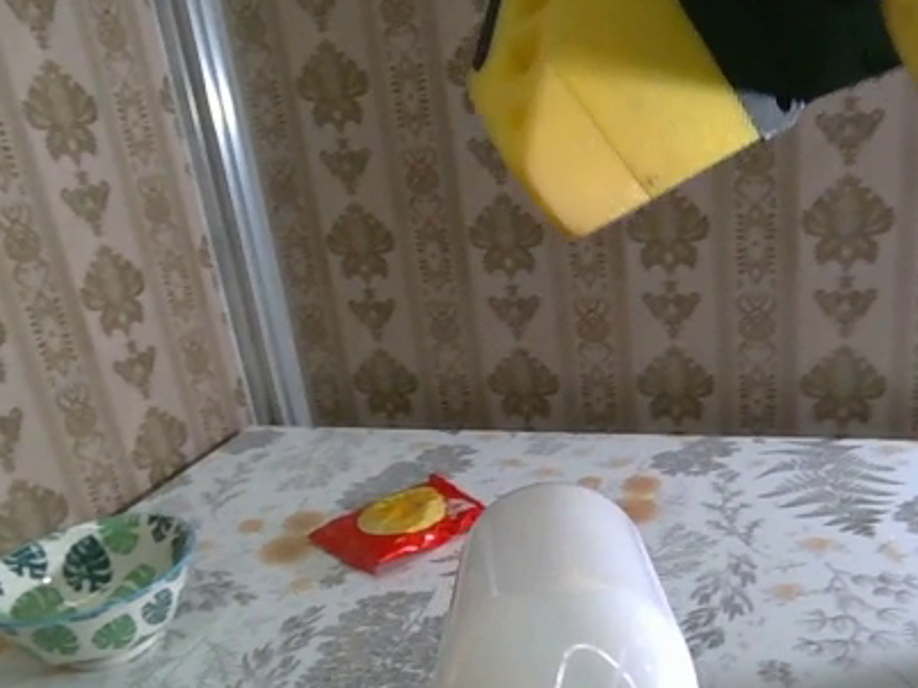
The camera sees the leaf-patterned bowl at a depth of 54.8 cm.
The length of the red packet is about 10.3 cm.
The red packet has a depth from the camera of 59.9 cm.
